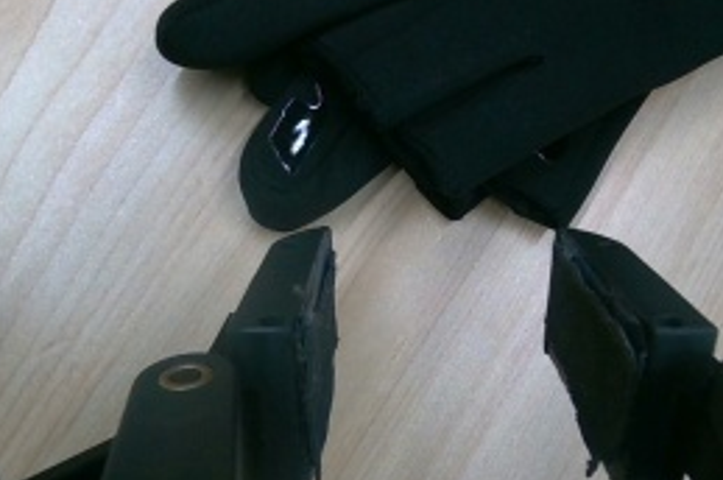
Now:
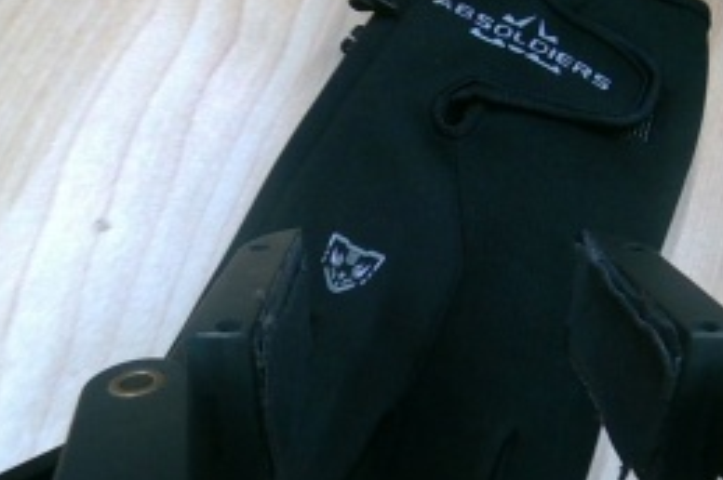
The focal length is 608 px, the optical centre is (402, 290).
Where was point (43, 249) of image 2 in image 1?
out of view
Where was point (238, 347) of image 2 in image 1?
on the gripper
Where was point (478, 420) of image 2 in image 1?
[566, 62]
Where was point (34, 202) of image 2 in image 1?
out of view
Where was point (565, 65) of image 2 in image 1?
out of view
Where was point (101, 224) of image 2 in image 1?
out of view
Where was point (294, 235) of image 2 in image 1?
on the gripper
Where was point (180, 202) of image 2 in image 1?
out of view
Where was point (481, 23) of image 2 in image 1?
out of view
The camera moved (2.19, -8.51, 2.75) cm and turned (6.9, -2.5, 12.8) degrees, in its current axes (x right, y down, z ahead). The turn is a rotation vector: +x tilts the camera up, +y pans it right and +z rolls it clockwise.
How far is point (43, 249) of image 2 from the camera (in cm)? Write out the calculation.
Match in image 1: out of view, so can't triangulate
Depth by eye ≈ 16.5 cm
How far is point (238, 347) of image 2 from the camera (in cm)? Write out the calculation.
Match in image 1: it moves with the camera, so can't triangulate
Depth by eye ≈ 7.6 cm
